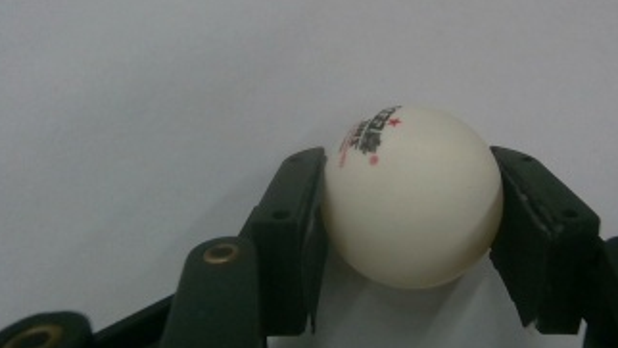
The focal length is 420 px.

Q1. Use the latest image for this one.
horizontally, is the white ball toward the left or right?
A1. right

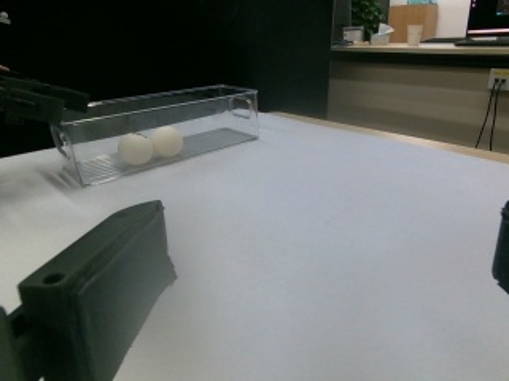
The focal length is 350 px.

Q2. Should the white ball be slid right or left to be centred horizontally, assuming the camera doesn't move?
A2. right

